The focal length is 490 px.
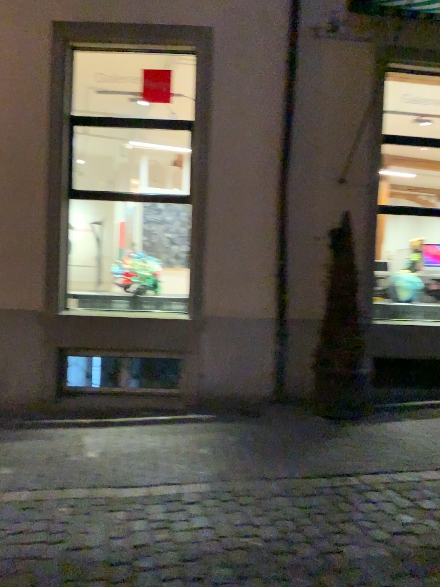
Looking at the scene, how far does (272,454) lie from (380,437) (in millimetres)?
1060

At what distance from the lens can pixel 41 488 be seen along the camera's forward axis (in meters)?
3.58

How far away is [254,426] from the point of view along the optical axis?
16.0ft

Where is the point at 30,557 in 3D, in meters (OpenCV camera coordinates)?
(-1.03, 1.47, 2.65)

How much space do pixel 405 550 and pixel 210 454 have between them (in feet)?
6.26

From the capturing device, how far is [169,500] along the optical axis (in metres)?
3.36

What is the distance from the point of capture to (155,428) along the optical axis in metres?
4.88

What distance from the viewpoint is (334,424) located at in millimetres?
4879

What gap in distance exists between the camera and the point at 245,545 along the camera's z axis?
2729 mm

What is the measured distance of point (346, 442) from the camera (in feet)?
14.4

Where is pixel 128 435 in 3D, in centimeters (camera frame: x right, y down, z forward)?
(-88, 144, 471)

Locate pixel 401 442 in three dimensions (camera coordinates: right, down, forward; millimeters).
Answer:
(1623, 1386, 4344)

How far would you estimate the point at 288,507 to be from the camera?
3232 mm

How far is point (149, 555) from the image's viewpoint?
264cm
